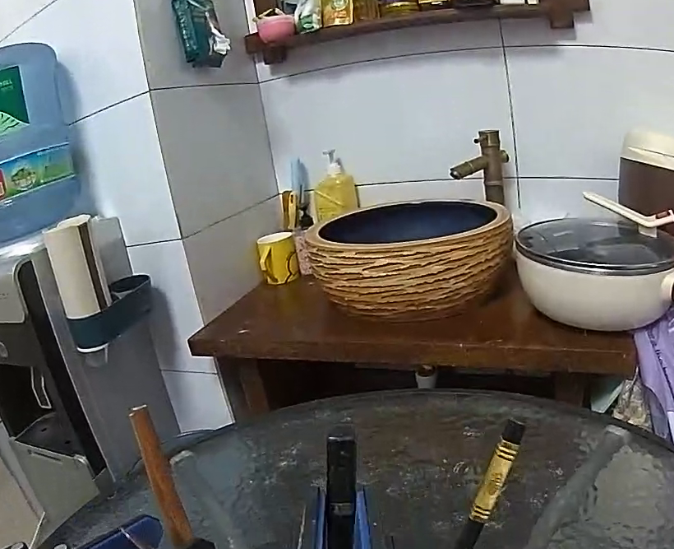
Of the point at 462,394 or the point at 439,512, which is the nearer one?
the point at 439,512

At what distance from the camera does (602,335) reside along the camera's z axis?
70.8 cm

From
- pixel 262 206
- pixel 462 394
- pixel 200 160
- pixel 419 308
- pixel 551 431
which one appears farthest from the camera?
pixel 262 206

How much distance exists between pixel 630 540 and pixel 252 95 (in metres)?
1.18

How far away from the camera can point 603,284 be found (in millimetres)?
645

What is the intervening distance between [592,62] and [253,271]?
0.91 m

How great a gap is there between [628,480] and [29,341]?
0.96m

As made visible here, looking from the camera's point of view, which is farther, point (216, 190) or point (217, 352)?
point (216, 190)

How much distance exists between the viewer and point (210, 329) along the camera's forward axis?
979mm

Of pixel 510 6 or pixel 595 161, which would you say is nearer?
pixel 510 6

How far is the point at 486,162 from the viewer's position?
1001 mm

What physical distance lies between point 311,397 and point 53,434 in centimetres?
59.6

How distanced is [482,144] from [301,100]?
0.46 meters

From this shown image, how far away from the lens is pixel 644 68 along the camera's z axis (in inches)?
34.85

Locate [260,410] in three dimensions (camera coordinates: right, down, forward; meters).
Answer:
(-0.154, 0.271, 0.987)

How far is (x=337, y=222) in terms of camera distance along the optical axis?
1.05 meters

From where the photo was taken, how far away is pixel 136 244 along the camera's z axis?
100.6 centimetres

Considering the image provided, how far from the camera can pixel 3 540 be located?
91.9cm

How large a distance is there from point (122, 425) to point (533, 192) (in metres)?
1.03

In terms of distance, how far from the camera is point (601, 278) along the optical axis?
0.65m

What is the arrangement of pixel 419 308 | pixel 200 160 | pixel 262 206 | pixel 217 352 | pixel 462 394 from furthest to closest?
1. pixel 262 206
2. pixel 200 160
3. pixel 217 352
4. pixel 419 308
5. pixel 462 394

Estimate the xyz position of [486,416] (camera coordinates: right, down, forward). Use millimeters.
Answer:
(179, 165, 567)

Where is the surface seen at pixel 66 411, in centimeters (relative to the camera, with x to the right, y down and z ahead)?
(-53.0, 24.6, 85.8)
